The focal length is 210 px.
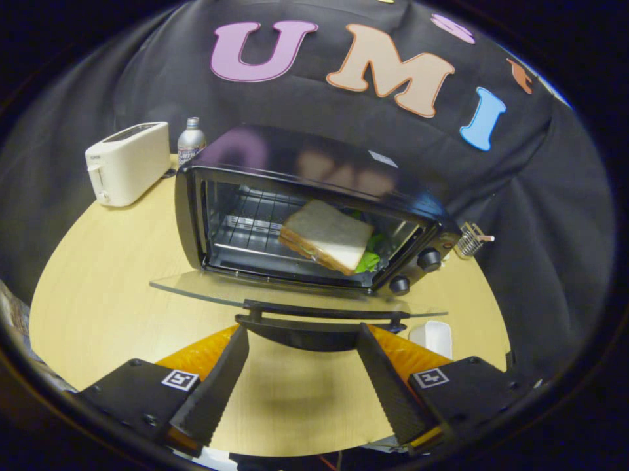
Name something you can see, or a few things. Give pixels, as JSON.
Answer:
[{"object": "wire rack", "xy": [249, 229]}, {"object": "table", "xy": [99, 307]}]

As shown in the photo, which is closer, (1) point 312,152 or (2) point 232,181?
(2) point 232,181

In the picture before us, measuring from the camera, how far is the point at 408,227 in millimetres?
259

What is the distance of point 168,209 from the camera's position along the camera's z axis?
0.362 meters

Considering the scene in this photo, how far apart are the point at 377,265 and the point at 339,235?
0.277ft

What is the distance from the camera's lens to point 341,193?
194 mm

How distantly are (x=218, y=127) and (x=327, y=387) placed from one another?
2.441ft

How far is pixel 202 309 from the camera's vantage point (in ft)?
0.801

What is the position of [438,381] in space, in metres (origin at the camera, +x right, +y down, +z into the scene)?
(0.050, 0.065, 0.054)

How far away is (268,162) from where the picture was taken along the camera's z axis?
0.199 m

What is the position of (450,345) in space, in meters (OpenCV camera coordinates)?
(0.221, 0.197, 0.249)

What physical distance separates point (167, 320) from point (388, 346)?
264 mm

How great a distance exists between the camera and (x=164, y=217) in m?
0.344

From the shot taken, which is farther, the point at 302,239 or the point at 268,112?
the point at 268,112

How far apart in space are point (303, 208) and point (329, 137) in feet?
1.344

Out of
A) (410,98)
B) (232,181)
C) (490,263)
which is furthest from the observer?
(490,263)

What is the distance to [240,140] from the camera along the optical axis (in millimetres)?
235

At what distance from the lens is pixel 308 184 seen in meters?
0.187
